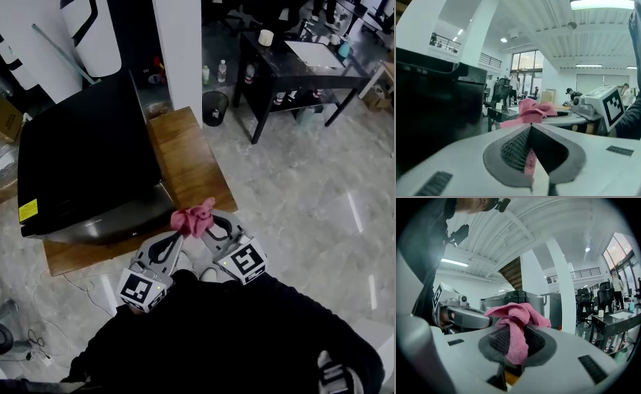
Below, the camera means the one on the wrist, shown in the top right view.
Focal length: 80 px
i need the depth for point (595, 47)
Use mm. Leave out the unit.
1946

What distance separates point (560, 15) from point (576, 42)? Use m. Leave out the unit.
1.304

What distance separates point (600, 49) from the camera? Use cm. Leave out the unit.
191.7

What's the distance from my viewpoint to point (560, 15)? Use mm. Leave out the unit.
1221

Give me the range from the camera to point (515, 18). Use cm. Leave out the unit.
136.6

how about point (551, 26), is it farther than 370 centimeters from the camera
no

